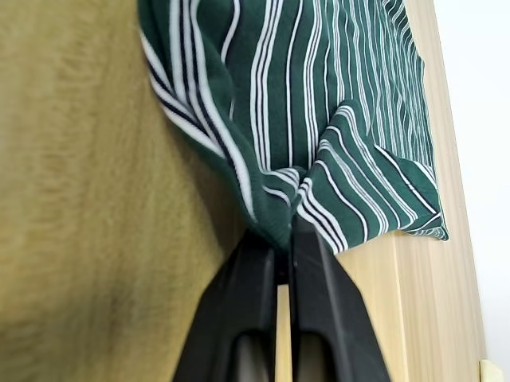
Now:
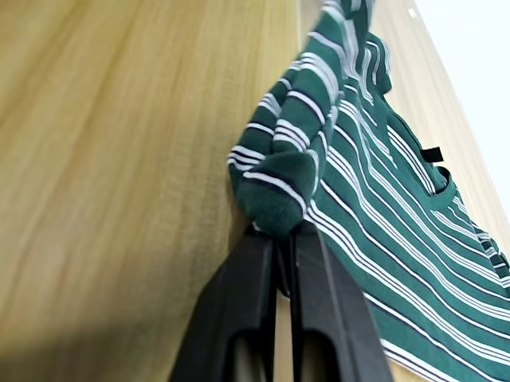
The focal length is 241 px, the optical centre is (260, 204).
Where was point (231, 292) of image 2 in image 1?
on the gripper
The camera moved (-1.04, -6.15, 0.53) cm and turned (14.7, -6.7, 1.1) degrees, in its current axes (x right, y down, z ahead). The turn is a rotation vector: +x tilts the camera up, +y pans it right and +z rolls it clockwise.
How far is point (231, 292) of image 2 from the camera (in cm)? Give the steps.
In image 1: it moves with the camera, so can't triangulate
Depth: about 6.3 cm
